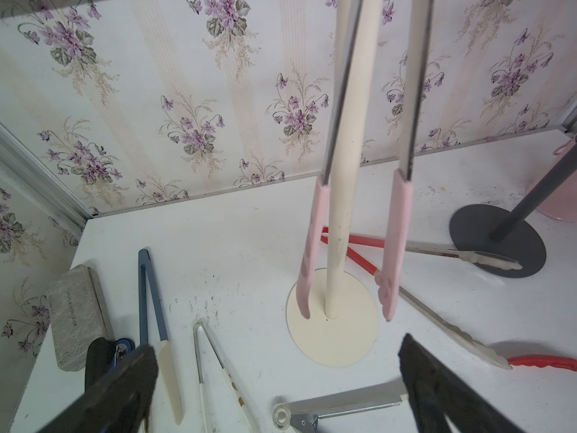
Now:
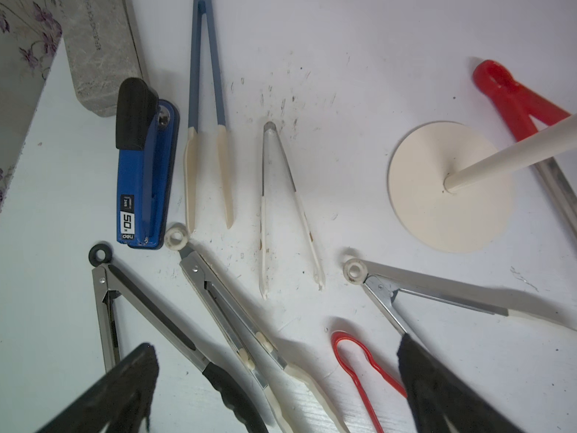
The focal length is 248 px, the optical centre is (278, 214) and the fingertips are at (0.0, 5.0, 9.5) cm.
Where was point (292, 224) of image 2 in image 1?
[229, 395]
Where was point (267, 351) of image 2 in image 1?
out of view
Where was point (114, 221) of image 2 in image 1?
out of view
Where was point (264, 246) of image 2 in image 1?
[210, 428]
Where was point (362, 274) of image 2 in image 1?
[287, 417]
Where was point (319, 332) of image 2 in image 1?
out of view
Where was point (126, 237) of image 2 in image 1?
out of view
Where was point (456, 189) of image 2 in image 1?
[334, 314]
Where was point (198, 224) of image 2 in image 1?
[156, 431]
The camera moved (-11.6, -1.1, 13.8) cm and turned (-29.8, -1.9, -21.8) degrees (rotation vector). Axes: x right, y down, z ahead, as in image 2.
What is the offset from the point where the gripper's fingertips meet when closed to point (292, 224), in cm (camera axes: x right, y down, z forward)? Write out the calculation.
In image 1: (229, 395)
Lens distortion: small
Without the rotation = (229, 395) rotated by (29.8, 1.9, 21.8) degrees = (215, 221)
Shift in x = 215 − 292 = -77 px
Pixels from centre = 215 − 278 = -63 px
Depth = (focal length × move right − pixels from centre × move ahead) / shift = (248 × (-11.6) − (-63) × 13.8) / (-77) = (-2876.8 − (-869.4)) / (-77) = -2007.4 / (-77) = 26.1 cm
Right of the camera ≈ 1.5 cm
Down from the camera ≈ 0.9 cm
From the fingertips = (right, down, depth) − fingertips = (1.5, 0.9, 26.1) − (0.0, 5.0, 9.5) = (1.5, -4.1, 16.6) cm
Between the fingers? no
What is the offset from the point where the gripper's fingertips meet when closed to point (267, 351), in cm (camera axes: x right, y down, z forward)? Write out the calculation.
In image 1: out of view, so can't triangulate
Depth ≈ 23.0 cm
Right of the camera ≈ -1.0 cm
Down from the camera ≈ 11.9 cm
From the fingertips = (right, down, depth) − fingertips = (-1.0, 11.9, 23.0) − (0.0, 5.0, 9.5) = (-1.0, 6.9, 13.5) cm
Between the fingers? no
